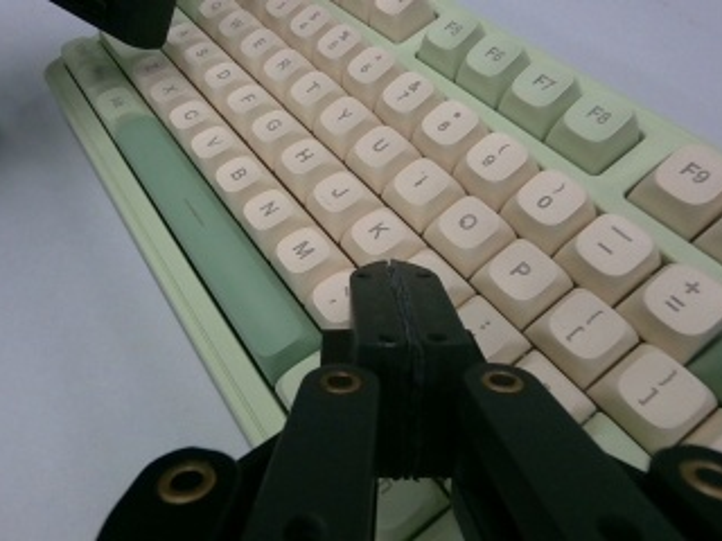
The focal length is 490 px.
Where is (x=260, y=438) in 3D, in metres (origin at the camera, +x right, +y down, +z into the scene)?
(-0.023, 0.039, 0.113)

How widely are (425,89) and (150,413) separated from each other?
131 millimetres

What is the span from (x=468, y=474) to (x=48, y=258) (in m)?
0.183

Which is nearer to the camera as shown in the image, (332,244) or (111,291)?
(332,244)

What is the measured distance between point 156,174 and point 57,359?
7.1 centimetres

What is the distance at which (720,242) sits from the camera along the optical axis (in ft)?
0.375

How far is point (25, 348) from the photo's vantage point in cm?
16.6

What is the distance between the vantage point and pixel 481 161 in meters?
0.136

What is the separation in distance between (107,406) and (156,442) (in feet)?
0.074

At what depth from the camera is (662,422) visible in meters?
0.099

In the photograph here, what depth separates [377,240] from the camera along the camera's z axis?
5.18 inches

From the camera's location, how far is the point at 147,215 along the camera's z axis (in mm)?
158

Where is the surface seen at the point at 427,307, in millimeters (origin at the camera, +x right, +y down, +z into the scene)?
(12, 6, 86)

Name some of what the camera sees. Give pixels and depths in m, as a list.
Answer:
- keyboard [377, 136]: 0.150 m

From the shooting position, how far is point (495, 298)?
0.397 ft

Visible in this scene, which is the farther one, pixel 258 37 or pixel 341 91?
pixel 258 37

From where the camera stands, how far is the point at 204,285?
142mm

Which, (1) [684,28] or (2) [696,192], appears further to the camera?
(1) [684,28]
